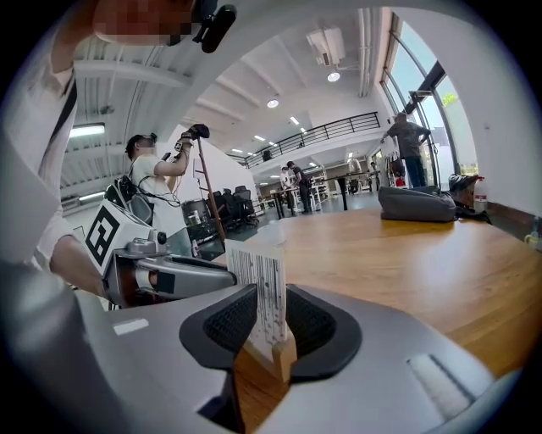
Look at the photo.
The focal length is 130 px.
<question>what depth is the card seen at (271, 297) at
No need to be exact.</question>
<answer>0.1 meters</answer>
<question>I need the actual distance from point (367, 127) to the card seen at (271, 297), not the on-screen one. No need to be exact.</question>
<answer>6.5 meters</answer>
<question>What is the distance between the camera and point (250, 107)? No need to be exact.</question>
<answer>4.1 meters</answer>
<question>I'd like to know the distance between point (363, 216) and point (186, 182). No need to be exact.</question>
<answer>3.2 meters</answer>
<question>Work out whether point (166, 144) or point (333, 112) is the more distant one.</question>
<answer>Point (333, 112)</answer>
